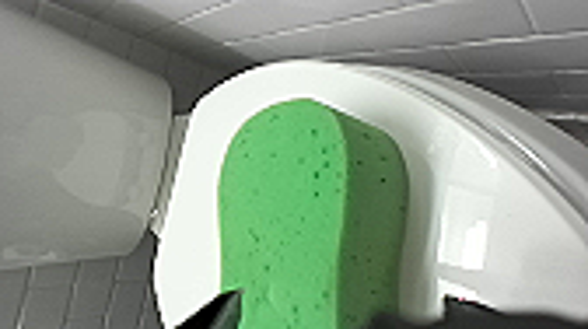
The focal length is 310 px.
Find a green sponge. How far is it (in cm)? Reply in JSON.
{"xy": [313, 190], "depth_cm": 15.8}
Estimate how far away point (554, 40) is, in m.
0.258
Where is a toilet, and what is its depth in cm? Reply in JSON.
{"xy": [495, 250], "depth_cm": 15.1}
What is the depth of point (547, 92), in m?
0.358
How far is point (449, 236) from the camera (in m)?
0.167
